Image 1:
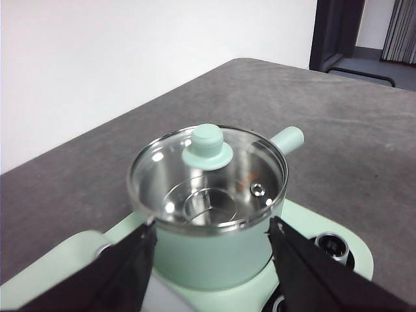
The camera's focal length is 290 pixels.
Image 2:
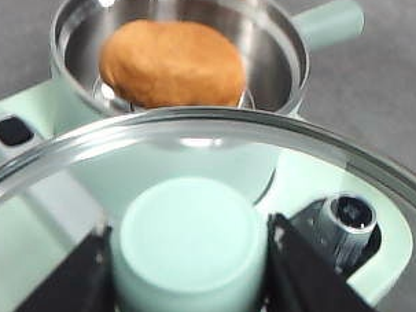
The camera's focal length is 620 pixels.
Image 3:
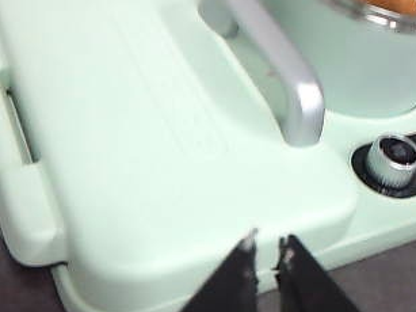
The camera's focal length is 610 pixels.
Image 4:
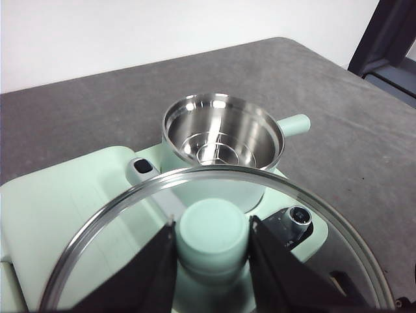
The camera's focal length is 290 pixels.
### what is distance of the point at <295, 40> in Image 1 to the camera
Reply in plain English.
Looks like 49.8 inches.

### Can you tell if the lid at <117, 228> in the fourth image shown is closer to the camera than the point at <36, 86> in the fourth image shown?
yes

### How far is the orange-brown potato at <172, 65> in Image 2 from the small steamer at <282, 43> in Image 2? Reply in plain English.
3.2 inches

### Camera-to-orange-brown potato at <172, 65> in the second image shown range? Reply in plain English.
The orange-brown potato at <172, 65> in the second image shown sits about 14.3 inches away.

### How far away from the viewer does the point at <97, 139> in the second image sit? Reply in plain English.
It's 7.4 inches away.

